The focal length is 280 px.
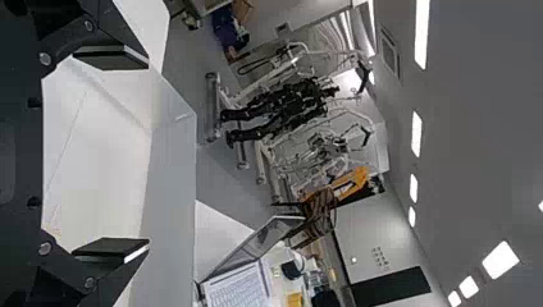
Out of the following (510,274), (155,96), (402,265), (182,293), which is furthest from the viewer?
(402,265)

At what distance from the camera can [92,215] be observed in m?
0.314

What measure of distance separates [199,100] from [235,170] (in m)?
0.916

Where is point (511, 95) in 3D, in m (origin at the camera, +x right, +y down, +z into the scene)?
(2.156, -0.522, 2.514)

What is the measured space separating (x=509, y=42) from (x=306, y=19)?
2.695 meters

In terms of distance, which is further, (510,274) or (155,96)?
(510,274)

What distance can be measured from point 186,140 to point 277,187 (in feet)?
13.688

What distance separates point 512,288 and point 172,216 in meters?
4.959

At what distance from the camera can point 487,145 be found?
311.0 centimetres

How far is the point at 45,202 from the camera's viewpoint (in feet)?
0.881

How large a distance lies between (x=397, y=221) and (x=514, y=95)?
535.7 cm

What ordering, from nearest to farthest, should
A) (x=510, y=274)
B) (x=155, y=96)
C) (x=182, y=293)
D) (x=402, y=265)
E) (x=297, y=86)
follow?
(x=182, y=293)
(x=155, y=96)
(x=297, y=86)
(x=510, y=274)
(x=402, y=265)

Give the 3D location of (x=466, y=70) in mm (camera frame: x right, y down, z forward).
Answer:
(2077, -885, 2989)

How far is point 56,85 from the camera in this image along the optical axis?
12.77 inches

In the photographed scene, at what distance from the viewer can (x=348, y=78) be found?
4.658 meters

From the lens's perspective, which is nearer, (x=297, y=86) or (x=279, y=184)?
(x=297, y=86)

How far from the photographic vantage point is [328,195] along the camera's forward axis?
4193 millimetres

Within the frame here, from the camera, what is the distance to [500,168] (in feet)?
9.923

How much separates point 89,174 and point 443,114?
4.313 meters

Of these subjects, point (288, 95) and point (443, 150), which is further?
point (443, 150)

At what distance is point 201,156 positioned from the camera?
105.18 inches

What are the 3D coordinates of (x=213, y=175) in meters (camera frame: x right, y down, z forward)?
(-0.617, 0.235, 2.769)

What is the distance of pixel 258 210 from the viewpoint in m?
3.580
